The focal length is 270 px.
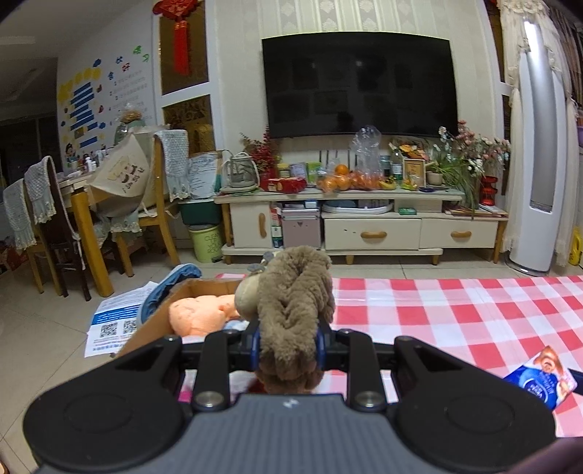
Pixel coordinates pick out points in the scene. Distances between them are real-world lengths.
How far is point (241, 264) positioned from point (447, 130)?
1.449 m

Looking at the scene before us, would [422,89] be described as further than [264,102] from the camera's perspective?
No

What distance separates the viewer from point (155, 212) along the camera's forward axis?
4.592 feet

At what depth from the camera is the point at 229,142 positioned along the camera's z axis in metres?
1.572

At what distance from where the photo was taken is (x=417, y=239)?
1.313 m

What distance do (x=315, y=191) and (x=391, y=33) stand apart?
107.3cm

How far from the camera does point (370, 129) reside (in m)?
1.261

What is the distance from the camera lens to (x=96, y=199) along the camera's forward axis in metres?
1.168

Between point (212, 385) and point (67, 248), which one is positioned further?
point (67, 248)

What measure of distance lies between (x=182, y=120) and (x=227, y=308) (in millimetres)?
1676

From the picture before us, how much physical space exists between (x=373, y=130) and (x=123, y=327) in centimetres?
135.2

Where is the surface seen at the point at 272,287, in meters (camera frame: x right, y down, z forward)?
(-0.009, 0.016, 0.134)

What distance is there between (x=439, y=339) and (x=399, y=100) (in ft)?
4.573

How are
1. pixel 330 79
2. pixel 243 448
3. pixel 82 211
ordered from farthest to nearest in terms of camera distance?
pixel 330 79 > pixel 82 211 > pixel 243 448

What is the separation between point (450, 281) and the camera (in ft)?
1.565

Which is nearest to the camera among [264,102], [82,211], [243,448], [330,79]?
[243,448]

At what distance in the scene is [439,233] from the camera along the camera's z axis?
1277 millimetres

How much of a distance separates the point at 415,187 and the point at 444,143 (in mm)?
377

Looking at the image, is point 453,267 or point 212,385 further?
point 453,267

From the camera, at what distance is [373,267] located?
139.7 centimetres

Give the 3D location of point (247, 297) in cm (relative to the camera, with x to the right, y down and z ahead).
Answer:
(-2.4, 2.4, 14.9)

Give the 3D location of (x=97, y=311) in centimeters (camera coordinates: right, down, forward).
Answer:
(-53.6, 15.9, 59.8)

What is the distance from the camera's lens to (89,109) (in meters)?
1.594
